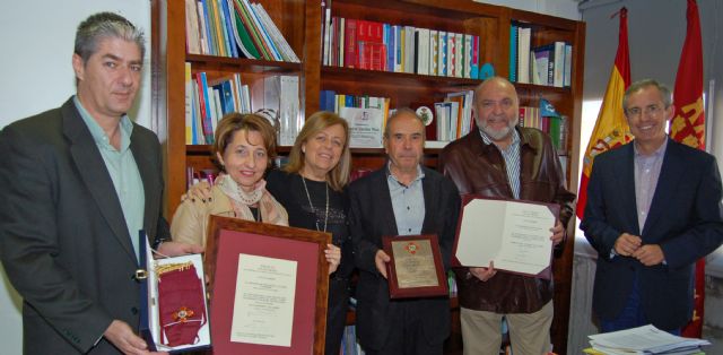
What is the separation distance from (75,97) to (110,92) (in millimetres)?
160

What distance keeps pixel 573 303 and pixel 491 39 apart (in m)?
2.37

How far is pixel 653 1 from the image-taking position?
13.4 feet

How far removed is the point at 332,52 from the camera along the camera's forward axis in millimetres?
3430

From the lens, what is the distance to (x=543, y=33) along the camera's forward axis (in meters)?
4.31

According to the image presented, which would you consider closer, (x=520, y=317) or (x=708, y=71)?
(x=520, y=317)

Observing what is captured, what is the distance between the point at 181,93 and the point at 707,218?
272cm

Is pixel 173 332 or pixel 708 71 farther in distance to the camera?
pixel 708 71

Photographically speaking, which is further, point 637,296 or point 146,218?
point 637,296

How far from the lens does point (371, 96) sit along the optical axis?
12.4 feet

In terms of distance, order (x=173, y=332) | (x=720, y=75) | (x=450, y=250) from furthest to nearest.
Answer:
(x=720, y=75)
(x=450, y=250)
(x=173, y=332)

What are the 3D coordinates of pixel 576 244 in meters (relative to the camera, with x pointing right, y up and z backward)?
(1.85, -0.58, -4.57)

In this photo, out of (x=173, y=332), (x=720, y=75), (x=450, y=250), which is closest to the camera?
(x=173, y=332)

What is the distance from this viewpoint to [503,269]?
8.72 feet

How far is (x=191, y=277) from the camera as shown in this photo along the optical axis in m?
1.73

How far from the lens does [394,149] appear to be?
2.66 m

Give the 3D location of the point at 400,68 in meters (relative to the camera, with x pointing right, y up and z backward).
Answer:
(0.27, 0.75, -3.68)

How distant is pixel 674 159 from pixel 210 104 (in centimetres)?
246

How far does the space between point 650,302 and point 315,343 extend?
5.68 feet

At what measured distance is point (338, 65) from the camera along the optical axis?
136 inches

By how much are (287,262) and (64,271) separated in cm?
76

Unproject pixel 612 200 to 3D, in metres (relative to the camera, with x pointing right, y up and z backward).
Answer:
(1.32, -0.12, -2.80)

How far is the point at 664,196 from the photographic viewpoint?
105 inches
